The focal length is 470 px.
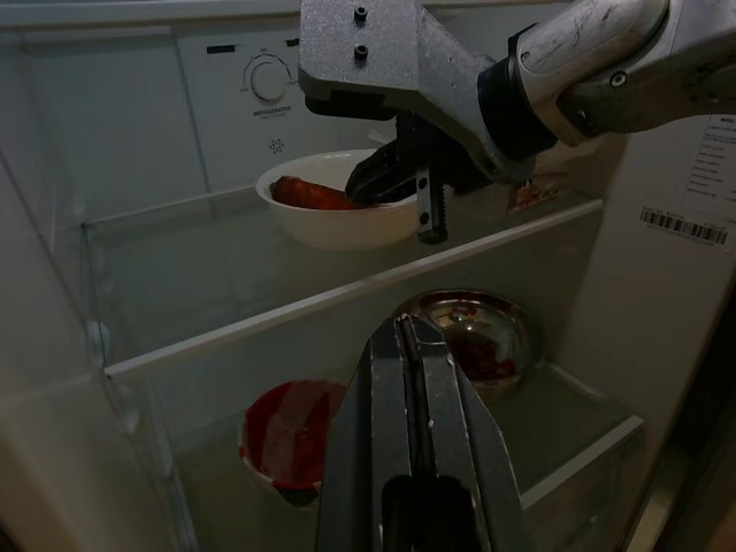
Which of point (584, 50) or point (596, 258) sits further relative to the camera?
point (596, 258)

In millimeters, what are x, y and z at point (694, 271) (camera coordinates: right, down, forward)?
(254, -1, 374)

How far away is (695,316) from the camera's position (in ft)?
1.26

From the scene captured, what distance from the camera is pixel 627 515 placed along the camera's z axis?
1.694 ft

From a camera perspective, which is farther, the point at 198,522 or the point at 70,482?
the point at 198,522

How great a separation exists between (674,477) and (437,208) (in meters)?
0.42

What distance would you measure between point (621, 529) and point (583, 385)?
0.18 meters

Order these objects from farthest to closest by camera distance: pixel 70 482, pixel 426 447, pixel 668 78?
1. pixel 668 78
2. pixel 70 482
3. pixel 426 447

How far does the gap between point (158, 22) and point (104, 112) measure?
86 millimetres

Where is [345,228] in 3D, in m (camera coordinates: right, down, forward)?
(-0.019, -0.029, 0.298)

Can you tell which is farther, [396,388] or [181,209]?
[181,209]

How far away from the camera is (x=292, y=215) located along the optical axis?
0.30m

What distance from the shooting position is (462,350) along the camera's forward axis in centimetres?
50.5

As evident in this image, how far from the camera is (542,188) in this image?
1.301 ft

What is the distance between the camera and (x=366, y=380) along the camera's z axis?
3.15 inches

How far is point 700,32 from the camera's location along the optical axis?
0.17 meters

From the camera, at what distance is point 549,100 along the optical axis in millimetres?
204

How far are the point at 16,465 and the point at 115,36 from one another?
1.201ft

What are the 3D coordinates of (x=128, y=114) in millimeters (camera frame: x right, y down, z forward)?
(-210, -136, 397)

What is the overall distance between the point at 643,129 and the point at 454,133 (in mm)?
83

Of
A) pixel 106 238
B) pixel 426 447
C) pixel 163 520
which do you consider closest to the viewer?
pixel 426 447

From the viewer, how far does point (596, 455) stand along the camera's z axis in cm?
41.8

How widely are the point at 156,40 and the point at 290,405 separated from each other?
33.0 centimetres
